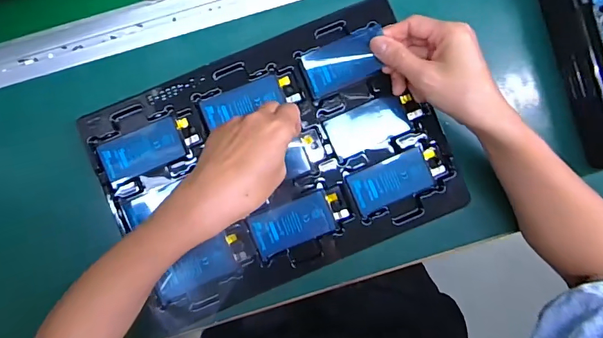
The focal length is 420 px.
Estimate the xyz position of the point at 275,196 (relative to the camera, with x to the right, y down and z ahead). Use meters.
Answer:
(-0.027, 0.028, 0.419)

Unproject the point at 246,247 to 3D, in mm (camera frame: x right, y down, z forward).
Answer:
(-55, 77, 415)

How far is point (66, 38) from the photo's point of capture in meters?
0.42

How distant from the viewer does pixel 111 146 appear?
398mm

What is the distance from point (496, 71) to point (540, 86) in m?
0.05

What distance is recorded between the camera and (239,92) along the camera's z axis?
1.357 feet

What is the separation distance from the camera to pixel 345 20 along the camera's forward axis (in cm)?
41.5

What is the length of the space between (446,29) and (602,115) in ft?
0.65

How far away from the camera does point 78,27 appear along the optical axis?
426mm

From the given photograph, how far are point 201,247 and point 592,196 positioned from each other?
0.36 meters

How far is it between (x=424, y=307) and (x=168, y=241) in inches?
16.46

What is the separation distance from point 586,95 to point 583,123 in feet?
0.10

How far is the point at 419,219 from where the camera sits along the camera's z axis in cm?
42.7

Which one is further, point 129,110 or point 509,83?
point 509,83

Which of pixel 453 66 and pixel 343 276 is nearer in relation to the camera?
pixel 453 66

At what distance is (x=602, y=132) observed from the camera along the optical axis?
1.426 feet

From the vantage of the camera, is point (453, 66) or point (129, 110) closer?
point (453, 66)

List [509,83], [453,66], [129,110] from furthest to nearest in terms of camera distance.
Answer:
[509,83] → [129,110] → [453,66]

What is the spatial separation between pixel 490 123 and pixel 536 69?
15.2 centimetres

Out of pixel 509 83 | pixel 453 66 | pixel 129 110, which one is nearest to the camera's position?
pixel 453 66

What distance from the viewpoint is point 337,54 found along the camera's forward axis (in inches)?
16.32

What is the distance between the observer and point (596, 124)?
1.440ft

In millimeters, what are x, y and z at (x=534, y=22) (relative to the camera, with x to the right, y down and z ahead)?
(248, -158, 460)
